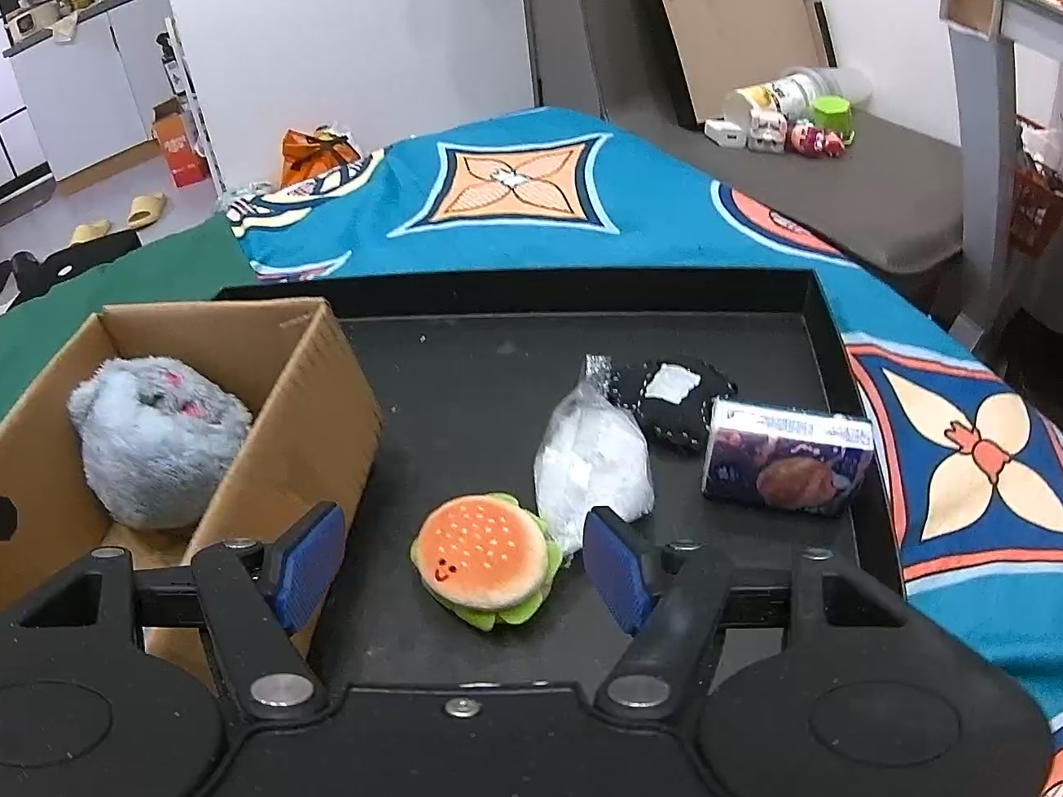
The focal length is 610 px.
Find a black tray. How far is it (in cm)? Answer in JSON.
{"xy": [608, 296], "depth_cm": 34.9}
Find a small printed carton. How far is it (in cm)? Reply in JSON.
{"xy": [788, 456], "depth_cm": 21.4}
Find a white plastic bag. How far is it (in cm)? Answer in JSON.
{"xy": [592, 463], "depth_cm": 23.9}
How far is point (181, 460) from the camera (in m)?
0.240
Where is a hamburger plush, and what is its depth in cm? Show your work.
Pixel: (484, 558)
Endpoints: (447, 610), (523, 508)
Size in the image = √((523 − 447)² + (610 − 508)²) = 127 px
Physical size ≈ 4.9 cm
Depth = focal length × physical size ÷ size in the image = 610 × 4.9 ÷ 127 = 23.5 cm
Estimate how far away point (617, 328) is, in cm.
34.6
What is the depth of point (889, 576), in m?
0.182
